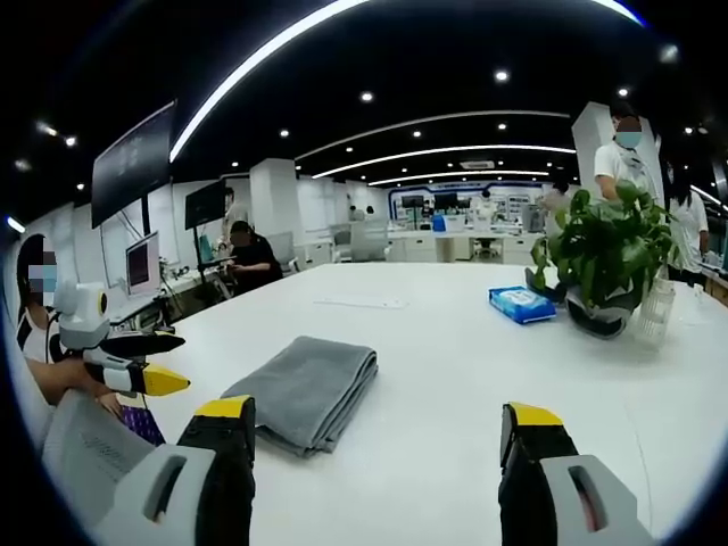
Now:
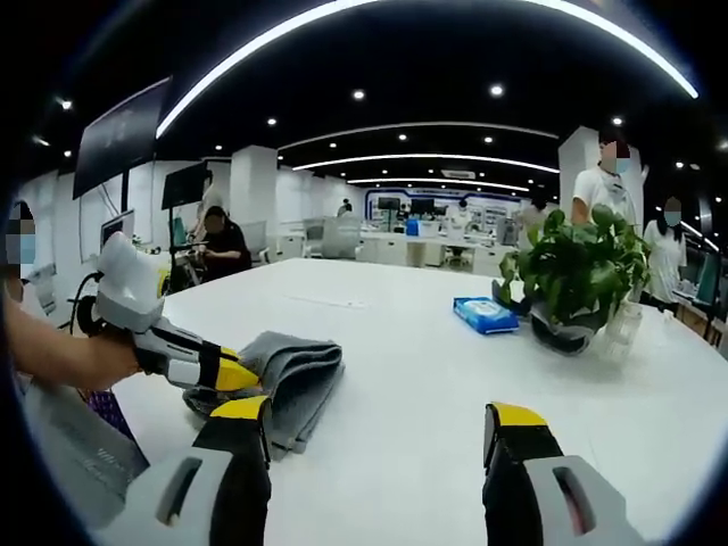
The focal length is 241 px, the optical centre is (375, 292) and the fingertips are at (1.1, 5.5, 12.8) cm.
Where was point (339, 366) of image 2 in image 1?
[372, 368]
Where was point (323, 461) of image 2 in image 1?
[352, 460]
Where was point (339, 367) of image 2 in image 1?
[372, 369]
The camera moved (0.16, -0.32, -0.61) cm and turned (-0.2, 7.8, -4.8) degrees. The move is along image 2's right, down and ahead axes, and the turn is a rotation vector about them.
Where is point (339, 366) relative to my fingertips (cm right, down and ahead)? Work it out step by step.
In image 1: (372, 368)
Lens distortion: small
With the camera's turn undone = (372, 368) rotated by (0.2, -7.8, 4.8) degrees = (333, 366)
Shift in x = 333 − 339 = -6 px, too small to triangulate
Depth ≈ 36.1 cm
Right of the camera ≈ -5.6 cm
Down from the camera ≈ 11.6 cm
From the fingertips = (right, down, depth) − fingertips = (-5.6, 11.6, 36.1) − (1.1, 5.5, 12.8) = (-6.7, 6.1, 23.3) cm
Would the fingertips close on that exact spot? no
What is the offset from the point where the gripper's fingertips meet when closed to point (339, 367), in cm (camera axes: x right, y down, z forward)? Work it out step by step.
In image 1: (372, 369)
Lens distortion: small
With the camera's turn undone = (372, 369) rotated by (0.2, -7.8, 4.8) degrees = (332, 367)
Shift in x = 332 − 339 = -7 px, too small to triangulate
Depth ≈ 36.0 cm
Right of the camera ≈ -5.6 cm
Down from the camera ≈ 11.8 cm
From the fingertips = (right, down, depth) − fingertips = (-5.6, 11.8, 36.0) − (1.1, 5.5, 12.8) = (-6.7, 6.3, 23.2) cm
Would the fingertips close on that exact spot? no
